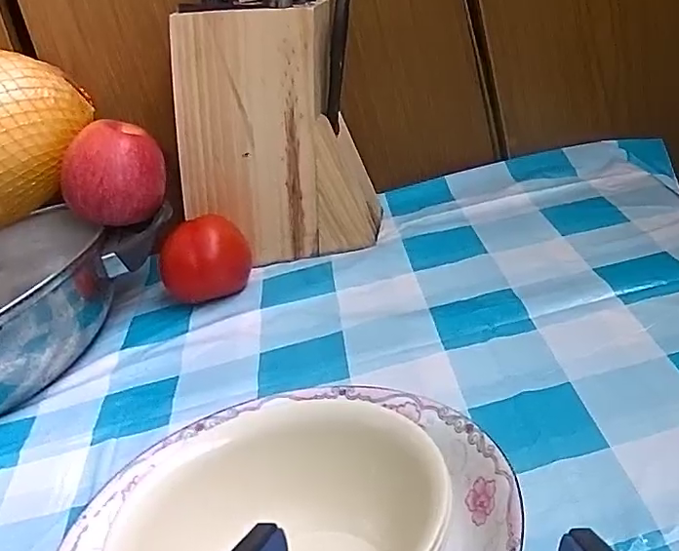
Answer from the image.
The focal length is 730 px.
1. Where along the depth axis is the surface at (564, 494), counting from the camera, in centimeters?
29 cm
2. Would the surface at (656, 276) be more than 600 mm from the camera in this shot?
no
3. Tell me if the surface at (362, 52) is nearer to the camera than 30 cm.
no
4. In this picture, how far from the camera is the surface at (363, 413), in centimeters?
26 cm
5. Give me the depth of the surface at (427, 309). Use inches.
18 in
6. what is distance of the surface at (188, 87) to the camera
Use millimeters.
537 mm
